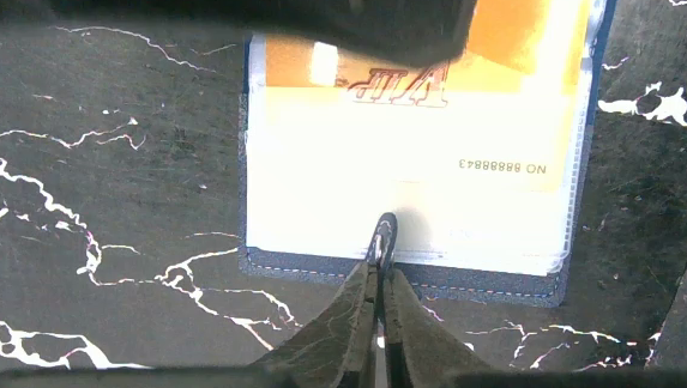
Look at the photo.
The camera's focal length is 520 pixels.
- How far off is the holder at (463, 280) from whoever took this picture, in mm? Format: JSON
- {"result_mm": 161}
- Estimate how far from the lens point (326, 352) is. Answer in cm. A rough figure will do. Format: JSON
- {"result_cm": 8}
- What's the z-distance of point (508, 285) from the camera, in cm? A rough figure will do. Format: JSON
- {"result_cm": 16}
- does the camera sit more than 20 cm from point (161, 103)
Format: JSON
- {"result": false}
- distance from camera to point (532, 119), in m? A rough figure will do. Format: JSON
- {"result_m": 0.14}
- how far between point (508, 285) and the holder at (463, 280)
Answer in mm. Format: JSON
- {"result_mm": 15}
